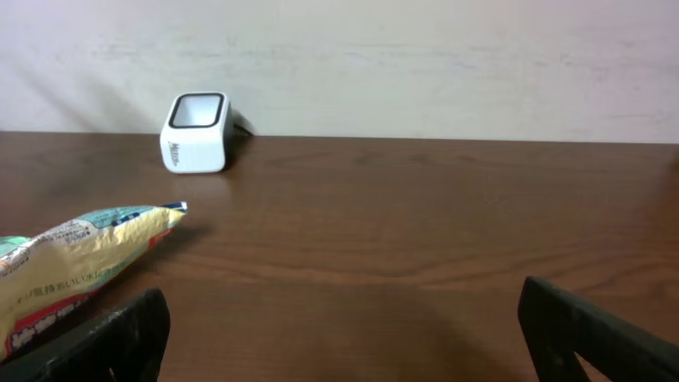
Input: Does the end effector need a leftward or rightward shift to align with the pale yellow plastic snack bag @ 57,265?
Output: Left.
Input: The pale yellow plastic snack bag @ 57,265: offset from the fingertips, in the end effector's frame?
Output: Left: 8.0 inches / down: 3.2 inches / forward: 5.1 inches.
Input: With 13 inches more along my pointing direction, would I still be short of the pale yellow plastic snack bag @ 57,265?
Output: No.
